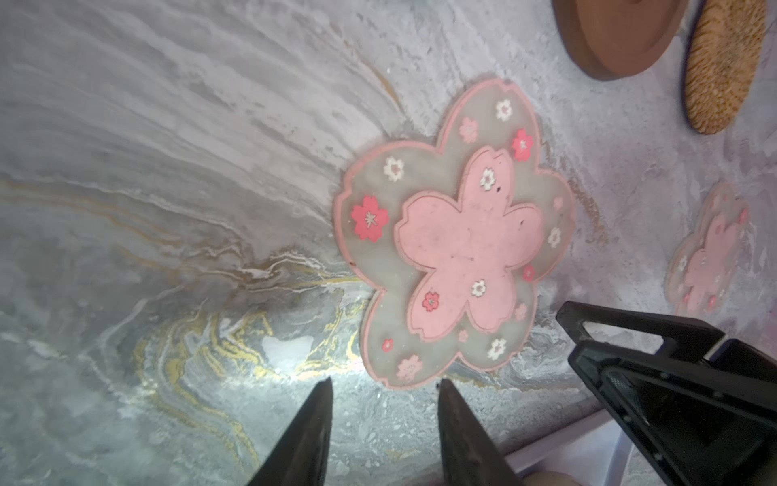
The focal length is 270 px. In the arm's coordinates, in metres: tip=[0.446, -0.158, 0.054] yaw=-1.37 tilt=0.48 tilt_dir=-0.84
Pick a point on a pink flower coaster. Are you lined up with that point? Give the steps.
Pink flower coaster: at (458, 235)
Where the gripper would land: (348, 334)
Offset right in the picture: about 0.061 m
Offset up in the picture: about 0.041 m
Picture right, in the arm's axes = (cos(yaw), sin(yaw)) = (cos(-1.37), sin(-1.37)) = (0.199, -0.980)
Picture up, in the arm's axes = (-sin(yaw), cos(yaw)) = (0.980, 0.199)
Move = offset right * picture right + offset up * picture up = 0.061 * (0.199, -0.980) + 0.041 * (0.980, 0.199) = (0.052, -0.052) m
Target = tip + move = (0.446, -0.158) + (0.052, -0.052) = (0.498, -0.210) m
Distance to move = sqrt(0.052^2 + (-0.052)^2) = 0.074 m
Lined up (within 0.02 m)? 0.074 >= 0.02, so no
